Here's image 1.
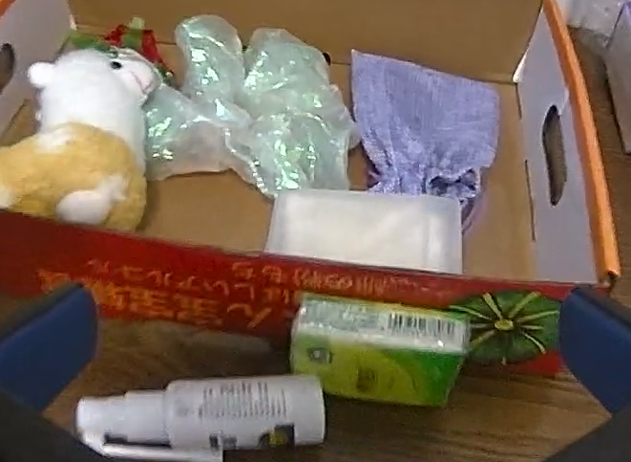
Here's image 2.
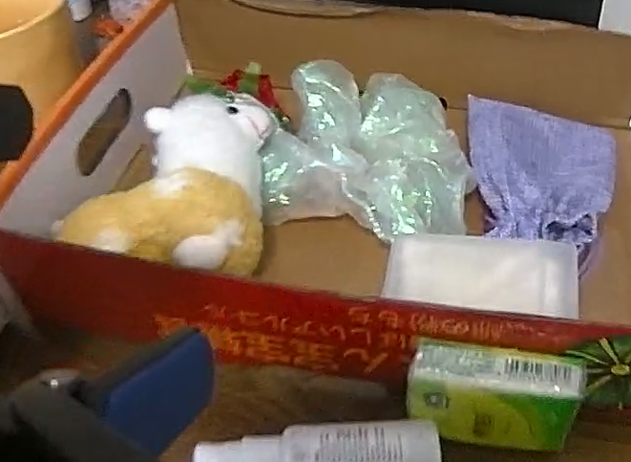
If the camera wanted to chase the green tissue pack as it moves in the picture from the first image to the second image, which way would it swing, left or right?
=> right
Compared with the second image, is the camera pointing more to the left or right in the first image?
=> right
